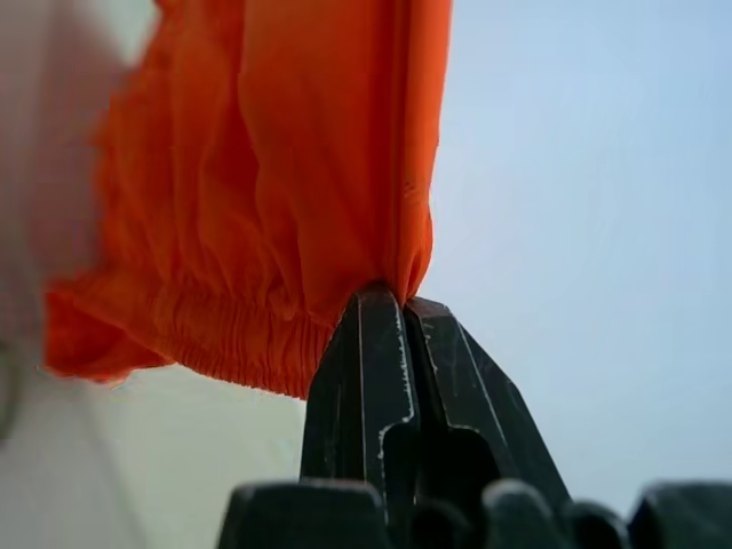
The point at (255, 244) has a depth from the camera of 12 centimeters.
The point at (325, 405) has a depth from the camera of 6 centimeters.
The point at (327, 156) has a depth from the camera of 10 centimeters.
The point at (402, 356) has a depth from the camera of 7 centimeters.
The point at (331, 320) has a depth from the camera of 11 centimeters.
